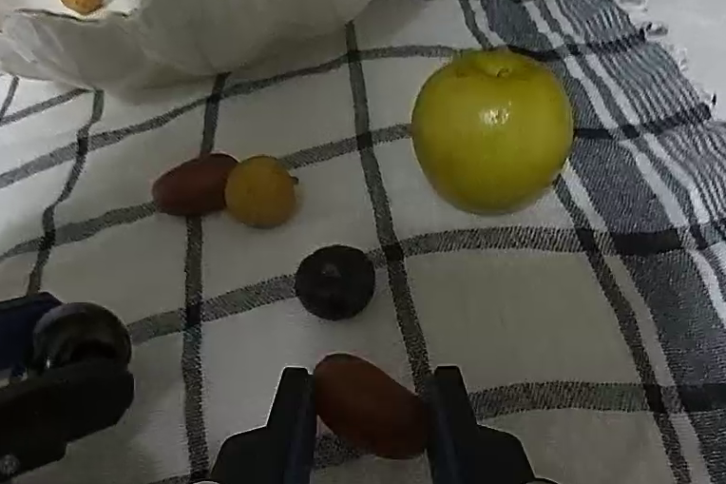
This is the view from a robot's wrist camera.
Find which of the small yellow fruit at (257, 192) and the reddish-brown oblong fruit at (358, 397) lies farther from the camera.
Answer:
the small yellow fruit
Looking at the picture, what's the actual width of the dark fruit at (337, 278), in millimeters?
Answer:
22 millimeters
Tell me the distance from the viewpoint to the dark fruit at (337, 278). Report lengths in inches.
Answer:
6.2 inches
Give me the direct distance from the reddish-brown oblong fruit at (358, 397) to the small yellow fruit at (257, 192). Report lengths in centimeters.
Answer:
8.1 centimeters
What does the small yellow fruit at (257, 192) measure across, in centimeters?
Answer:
2.3 centimeters
